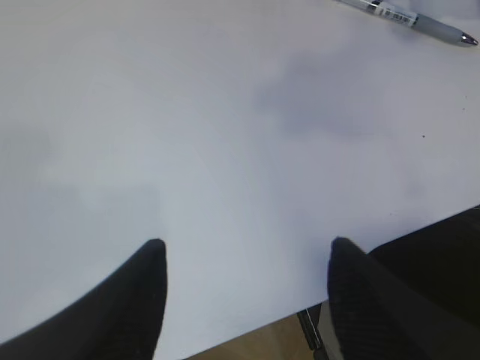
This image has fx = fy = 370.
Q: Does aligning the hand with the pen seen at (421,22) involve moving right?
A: yes
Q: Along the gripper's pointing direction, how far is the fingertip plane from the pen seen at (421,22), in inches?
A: Still 9.2 inches.
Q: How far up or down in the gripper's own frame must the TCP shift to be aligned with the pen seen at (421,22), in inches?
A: Move 2.9 inches up.
